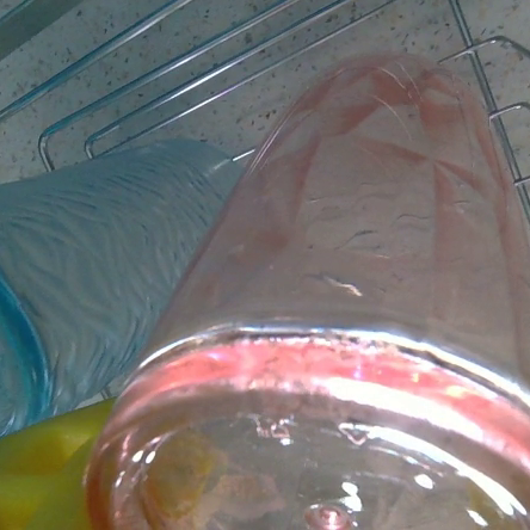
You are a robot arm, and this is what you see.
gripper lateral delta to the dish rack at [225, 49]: left by 6.0 cm
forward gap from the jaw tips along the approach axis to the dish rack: 19.2 cm
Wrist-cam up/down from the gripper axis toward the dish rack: up
